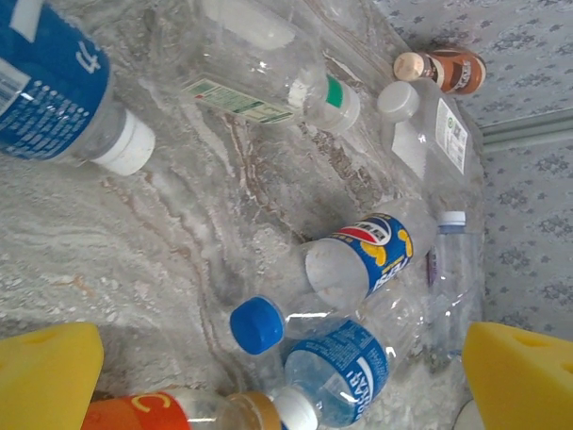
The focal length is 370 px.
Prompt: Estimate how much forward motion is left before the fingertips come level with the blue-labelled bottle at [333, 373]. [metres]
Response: 0.102 m

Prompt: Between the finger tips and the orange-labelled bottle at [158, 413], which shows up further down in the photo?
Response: The orange-labelled bottle at [158, 413]

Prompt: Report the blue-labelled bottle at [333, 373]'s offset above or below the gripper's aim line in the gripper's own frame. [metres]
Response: Down: 0.133 m

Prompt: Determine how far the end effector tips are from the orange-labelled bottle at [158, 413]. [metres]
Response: 0.106 m

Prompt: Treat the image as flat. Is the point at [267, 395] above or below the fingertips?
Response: Below

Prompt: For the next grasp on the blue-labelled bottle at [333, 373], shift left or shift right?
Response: Right

